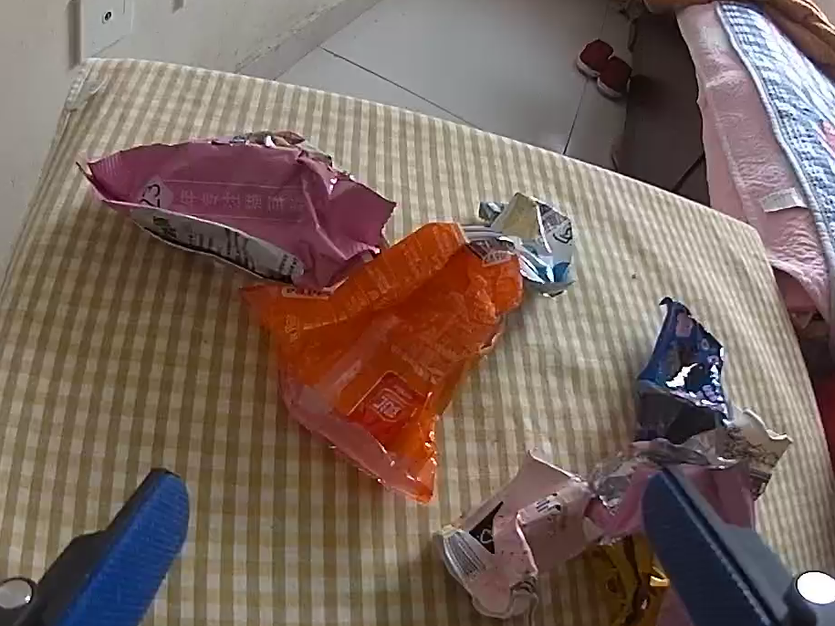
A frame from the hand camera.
Q: With the gripper opened to 4 cm, will the purple bag at (239, 206) fit between the fingers?
A: no
Q: Now determine: the silver-blue wrapper at (535, 239) or the purple bag at (239, 206), which is farther from the camera?
A: The silver-blue wrapper lies farther out.
Q: In the actual world, the purple bag at (239, 206) is how far from the orange bag at (394, 337)? No need to be exact.
A: Approximately 9 cm.
Q: At what distance from the camera does the orange bag at (394, 337) appear? No need to be exact.
A: Around 23 cm.
